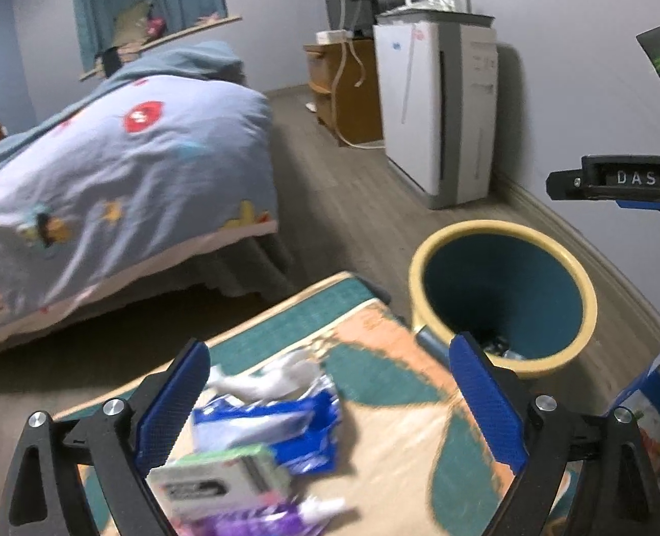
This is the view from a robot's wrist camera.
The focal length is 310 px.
What is the depth value of the rug near <397, 407>? No need to be exact.

~29 centimeters

What is the depth value of the mat near <382, 427>? No need to be exact.

~28 centimeters

What is the depth value of the bin near <499, 295>? No need to be exact.

~50 centimeters

What is the depth value of the spot at pixel <284, 73>? No need to be exact.

~252 centimeters

What is the depth value of the spot at pixel <127, 273>? No need to be exact.

~46 centimeters

What is the depth value of the spot at pixel <543, 97>? No need to be exact.

~60 centimeters

